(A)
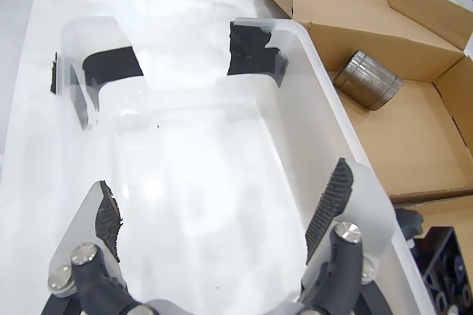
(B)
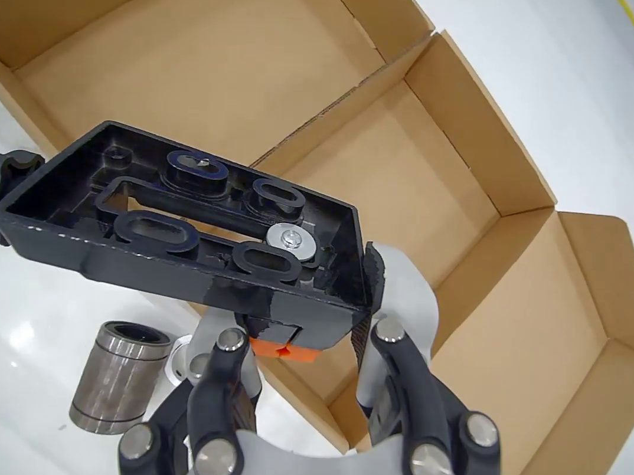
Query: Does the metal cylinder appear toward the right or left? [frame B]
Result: left
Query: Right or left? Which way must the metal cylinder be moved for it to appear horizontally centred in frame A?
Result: left
